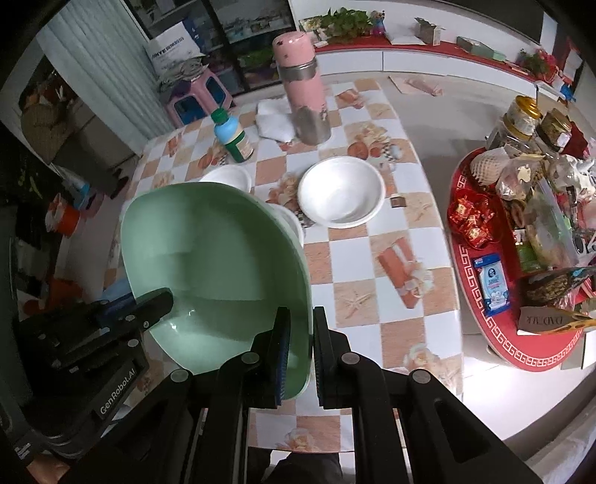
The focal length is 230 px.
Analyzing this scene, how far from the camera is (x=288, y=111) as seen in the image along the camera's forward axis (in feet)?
1.487

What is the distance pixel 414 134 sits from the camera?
1055 mm

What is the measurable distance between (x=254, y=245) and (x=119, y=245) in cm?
54.3

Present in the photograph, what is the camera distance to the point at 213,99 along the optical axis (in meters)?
1.125

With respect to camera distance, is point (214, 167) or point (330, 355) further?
point (214, 167)

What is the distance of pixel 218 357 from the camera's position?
0.158 m

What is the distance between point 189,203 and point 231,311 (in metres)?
0.080

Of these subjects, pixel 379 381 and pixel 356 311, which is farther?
pixel 356 311

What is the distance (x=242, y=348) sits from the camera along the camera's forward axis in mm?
156

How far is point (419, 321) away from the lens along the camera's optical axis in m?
0.279

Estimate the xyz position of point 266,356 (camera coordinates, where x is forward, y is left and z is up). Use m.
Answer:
(0.082, 0.013, -0.039)

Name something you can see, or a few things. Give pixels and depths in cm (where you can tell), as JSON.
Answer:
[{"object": "red tray", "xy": [514, 335]}, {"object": "green plate", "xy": [212, 268], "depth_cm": 15.0}, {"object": "checked table", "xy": [402, 231], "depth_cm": 32.6}]

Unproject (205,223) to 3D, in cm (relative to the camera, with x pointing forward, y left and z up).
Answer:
(13.4, 5.9, 2.0)

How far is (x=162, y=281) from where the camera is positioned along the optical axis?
0.502 ft

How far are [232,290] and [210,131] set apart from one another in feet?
1.794

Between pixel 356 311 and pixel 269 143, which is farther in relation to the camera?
pixel 269 143

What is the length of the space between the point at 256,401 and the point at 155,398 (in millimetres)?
34

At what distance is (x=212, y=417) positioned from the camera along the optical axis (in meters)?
0.048
